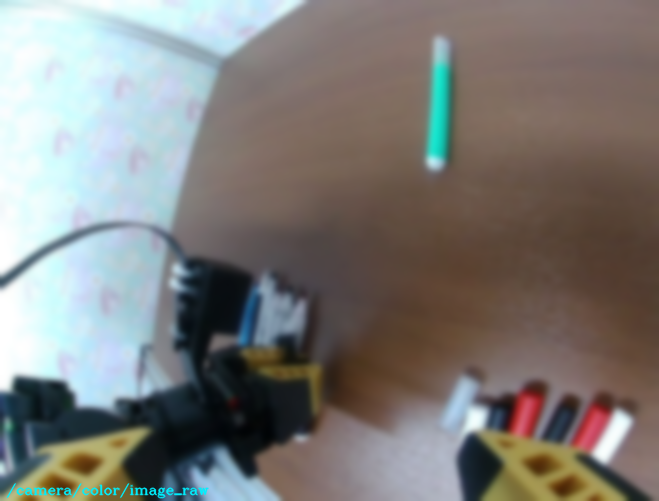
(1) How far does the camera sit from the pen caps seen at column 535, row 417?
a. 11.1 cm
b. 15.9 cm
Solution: b
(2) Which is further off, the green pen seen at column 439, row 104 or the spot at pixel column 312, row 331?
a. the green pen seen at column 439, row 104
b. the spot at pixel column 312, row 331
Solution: b
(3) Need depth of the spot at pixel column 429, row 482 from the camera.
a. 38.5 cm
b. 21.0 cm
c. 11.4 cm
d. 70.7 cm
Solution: b
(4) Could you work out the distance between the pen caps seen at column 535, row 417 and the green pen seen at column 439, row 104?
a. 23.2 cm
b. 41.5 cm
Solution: a
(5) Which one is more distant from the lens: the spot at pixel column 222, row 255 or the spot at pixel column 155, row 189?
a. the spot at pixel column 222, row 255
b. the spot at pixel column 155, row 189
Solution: b
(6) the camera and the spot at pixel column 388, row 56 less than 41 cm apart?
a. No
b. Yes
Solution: b
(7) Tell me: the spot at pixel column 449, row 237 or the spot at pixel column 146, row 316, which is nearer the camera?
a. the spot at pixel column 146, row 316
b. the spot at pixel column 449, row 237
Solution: b
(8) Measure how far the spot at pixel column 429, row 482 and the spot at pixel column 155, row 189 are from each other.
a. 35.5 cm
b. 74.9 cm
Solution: b
